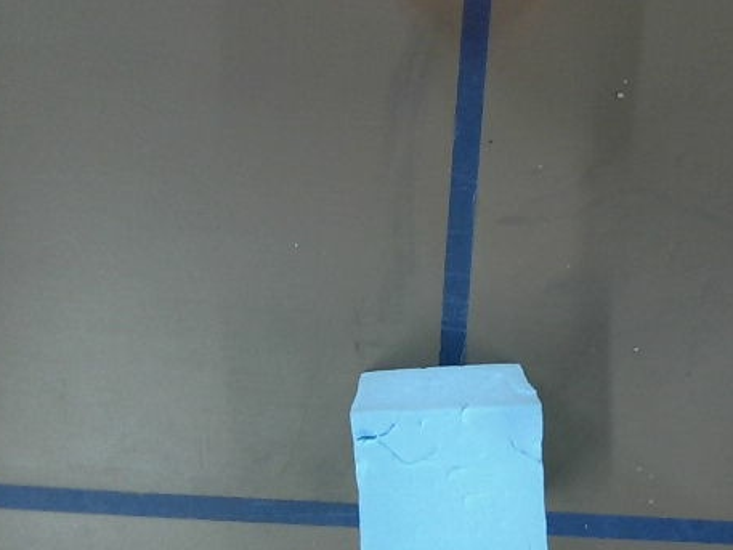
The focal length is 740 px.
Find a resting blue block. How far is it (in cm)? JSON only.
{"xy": [446, 438], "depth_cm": 23.1}
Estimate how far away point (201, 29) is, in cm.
26.5
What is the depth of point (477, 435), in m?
0.231
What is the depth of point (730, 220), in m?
0.284
